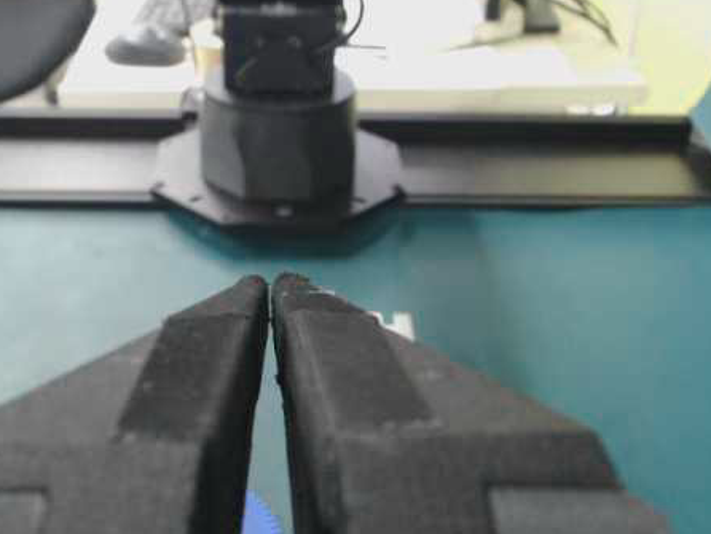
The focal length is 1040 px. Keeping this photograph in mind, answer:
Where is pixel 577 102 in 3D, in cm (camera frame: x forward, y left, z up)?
(131.8, -27.8, 20.5)

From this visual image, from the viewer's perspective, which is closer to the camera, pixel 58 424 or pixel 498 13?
pixel 58 424

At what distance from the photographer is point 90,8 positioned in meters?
2.175

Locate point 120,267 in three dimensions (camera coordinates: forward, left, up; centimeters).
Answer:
(75.0, 17.2, 0.0)

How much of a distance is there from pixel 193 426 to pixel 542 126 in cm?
92.6

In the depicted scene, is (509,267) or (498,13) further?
(498,13)

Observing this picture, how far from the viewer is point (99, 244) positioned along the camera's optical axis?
0.776m

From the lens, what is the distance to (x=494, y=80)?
130.7 cm

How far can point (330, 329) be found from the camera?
0.127m

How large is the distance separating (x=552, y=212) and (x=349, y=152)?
174 mm

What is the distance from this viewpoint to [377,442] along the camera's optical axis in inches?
3.34

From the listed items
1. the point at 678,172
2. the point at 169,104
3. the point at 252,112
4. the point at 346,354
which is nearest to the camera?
the point at 346,354

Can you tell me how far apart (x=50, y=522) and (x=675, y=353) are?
0.658 meters

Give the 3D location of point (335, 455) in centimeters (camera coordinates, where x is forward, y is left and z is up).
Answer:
(8.5, 0.2, -1.5)

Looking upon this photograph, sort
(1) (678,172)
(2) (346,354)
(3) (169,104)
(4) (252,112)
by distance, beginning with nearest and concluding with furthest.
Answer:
(2) (346,354) → (4) (252,112) → (1) (678,172) → (3) (169,104)

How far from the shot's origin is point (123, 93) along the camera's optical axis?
1.254 meters

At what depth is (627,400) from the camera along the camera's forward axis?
2.110 ft

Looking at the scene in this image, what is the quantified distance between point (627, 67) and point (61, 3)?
1.305 metres

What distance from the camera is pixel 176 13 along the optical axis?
152.4 centimetres

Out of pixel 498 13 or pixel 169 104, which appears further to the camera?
pixel 498 13

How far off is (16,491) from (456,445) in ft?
0.113

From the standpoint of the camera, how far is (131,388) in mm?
100

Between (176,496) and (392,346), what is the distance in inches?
1.72
